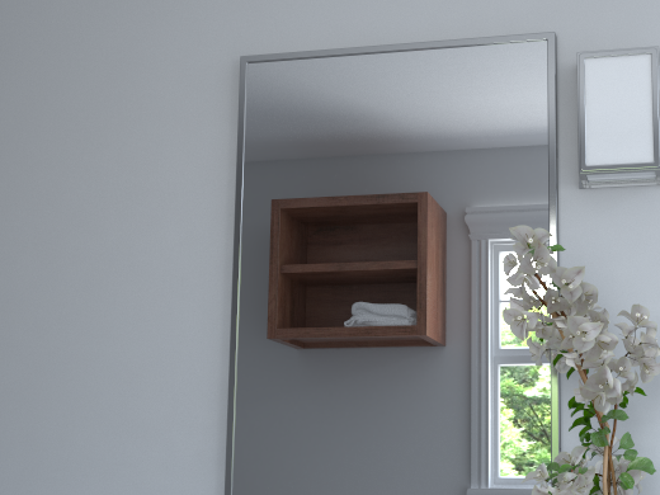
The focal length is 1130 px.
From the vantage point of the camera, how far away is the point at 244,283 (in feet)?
7.94

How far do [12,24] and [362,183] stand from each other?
3.20 ft

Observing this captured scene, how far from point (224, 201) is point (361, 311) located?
41 cm

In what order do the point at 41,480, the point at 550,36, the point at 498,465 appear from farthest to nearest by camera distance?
the point at 41,480, the point at 550,36, the point at 498,465

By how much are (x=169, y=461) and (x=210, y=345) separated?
0.85 feet

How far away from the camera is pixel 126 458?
245 centimetres

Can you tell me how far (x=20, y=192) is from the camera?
2.66 m

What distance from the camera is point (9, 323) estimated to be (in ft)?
8.54

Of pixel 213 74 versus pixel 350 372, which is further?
pixel 213 74

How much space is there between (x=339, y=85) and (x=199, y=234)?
44 cm

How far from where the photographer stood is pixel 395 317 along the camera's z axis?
2303 mm

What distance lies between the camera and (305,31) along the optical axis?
253cm

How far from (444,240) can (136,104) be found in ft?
2.63

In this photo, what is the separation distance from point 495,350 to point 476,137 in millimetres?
447

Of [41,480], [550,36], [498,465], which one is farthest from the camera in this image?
[41,480]

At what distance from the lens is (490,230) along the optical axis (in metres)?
2.28

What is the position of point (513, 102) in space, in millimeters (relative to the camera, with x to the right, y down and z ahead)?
(379, -301, 2319)

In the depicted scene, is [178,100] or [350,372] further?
[178,100]

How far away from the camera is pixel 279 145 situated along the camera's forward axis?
8.07ft

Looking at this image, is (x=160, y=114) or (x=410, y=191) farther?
(x=160, y=114)

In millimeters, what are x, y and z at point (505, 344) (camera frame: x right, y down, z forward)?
(351, 194, 2222)

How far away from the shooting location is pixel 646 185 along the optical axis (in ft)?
7.30

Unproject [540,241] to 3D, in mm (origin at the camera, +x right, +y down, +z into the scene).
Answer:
(351, -10, 1863)
